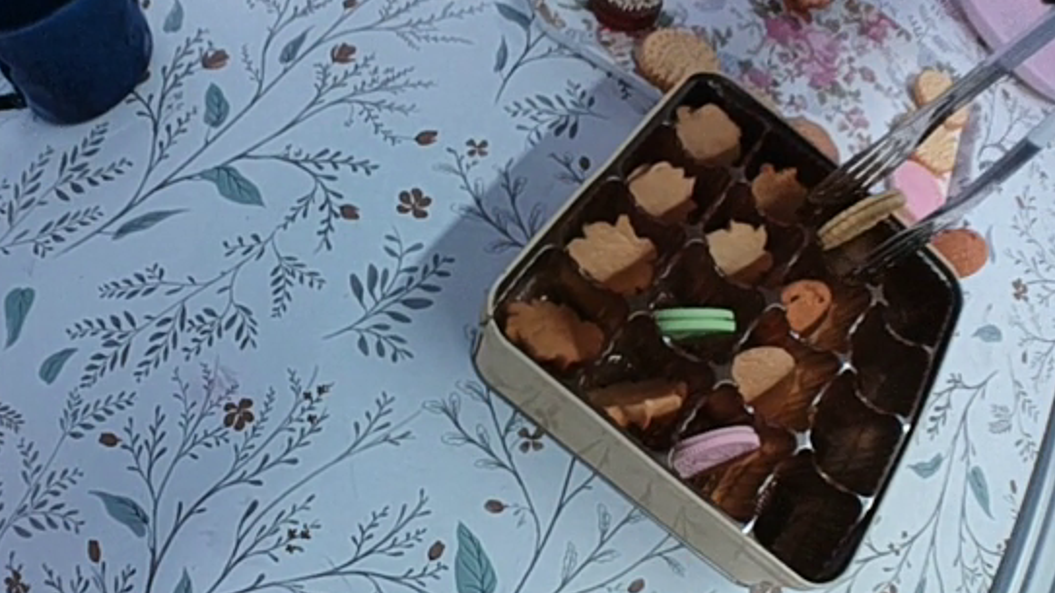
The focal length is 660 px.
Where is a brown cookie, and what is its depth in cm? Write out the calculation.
Position in the image: (616, 259)
Edge pixels: (586, 225), (648, 287)
Apparent size = sqrt((648 - 586)^2 + (287 - 225)^2) = 88 px
True size: about 3.7 cm
Depth = focal length * true size / apparent size = 660 * 3.7 / 88 = 27.8 cm
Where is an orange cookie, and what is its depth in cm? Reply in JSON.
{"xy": [673, 55], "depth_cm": 34.9}
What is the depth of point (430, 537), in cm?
26.6
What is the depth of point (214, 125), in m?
0.315
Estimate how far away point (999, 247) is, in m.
0.361
